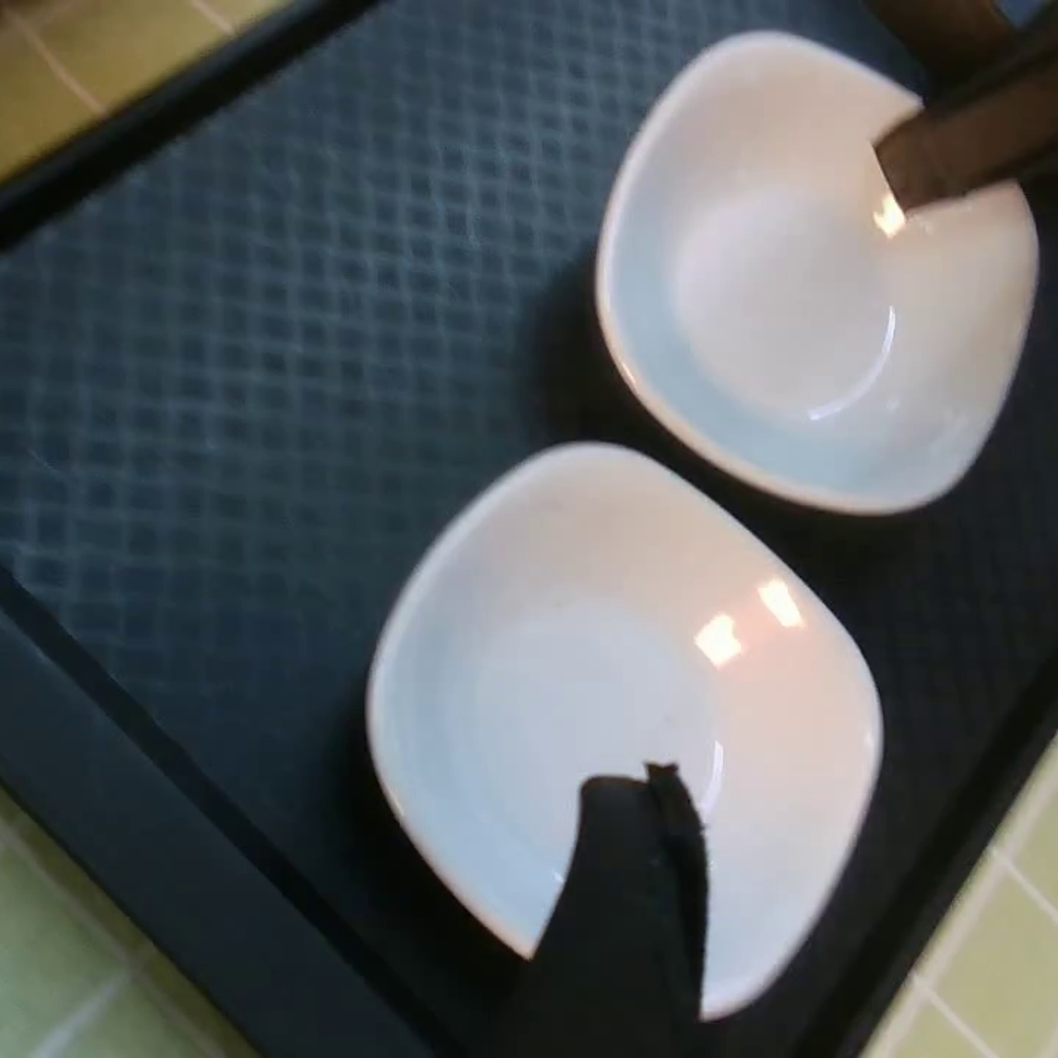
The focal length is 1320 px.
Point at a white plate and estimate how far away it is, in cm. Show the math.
Location: (609, 641)
Edges: (413, 576), (831, 889)
Size in pixels = √((831 - 413)² + (889 - 576)²) = 522 px
Physical size ≈ 12.8 cm
Distance from the camera = focal length × physical size / size in pixels = 1320 × 12.8 / 522 = 32.4 cm
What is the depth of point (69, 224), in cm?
34.9
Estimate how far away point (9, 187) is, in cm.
33.7
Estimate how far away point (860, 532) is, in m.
0.404
